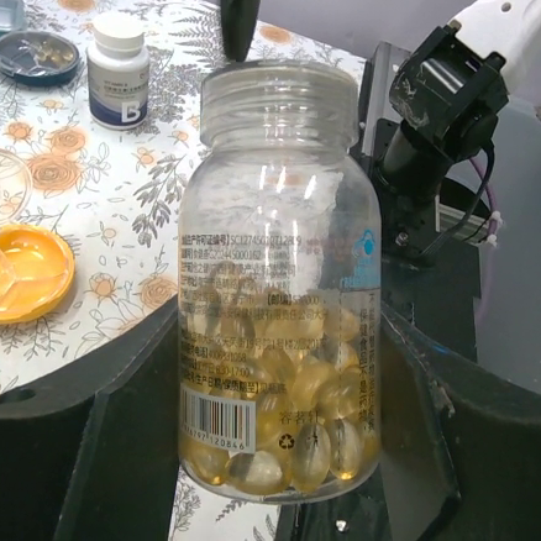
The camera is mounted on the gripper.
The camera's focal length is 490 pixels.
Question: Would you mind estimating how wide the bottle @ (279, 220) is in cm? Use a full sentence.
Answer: The true width of the bottle @ (279, 220) is 4.6 centimeters.

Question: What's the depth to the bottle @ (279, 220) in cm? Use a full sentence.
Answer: Along the camera's viewing axis, the bottle @ (279, 220) is 10.3 centimeters out.

